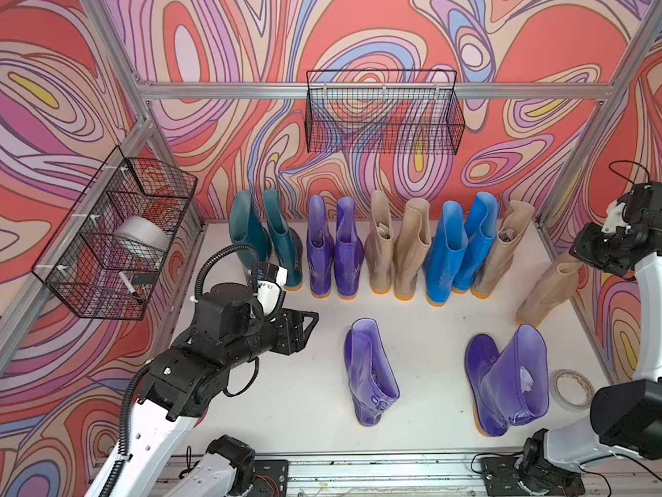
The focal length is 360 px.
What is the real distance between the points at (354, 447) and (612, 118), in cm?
104.4
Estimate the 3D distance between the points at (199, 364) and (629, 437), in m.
0.543
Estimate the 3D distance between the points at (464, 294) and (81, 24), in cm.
109.9
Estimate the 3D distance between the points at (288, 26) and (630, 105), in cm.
84.8
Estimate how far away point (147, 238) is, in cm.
74.4
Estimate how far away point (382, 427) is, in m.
0.822
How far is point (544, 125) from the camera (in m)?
1.012
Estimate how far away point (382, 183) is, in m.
1.166
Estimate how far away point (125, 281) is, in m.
0.751
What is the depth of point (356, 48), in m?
0.863
